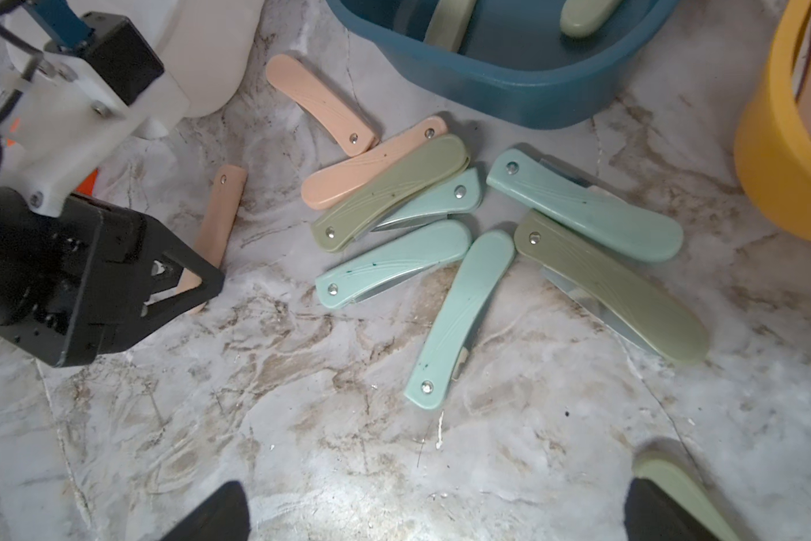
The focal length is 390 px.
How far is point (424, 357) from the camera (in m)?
0.21
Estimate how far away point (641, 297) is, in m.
0.18
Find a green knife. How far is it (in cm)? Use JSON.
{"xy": [456, 323], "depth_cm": 20.4}
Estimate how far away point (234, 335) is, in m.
0.26
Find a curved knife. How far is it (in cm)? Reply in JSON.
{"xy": [437, 244], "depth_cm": 21.1}
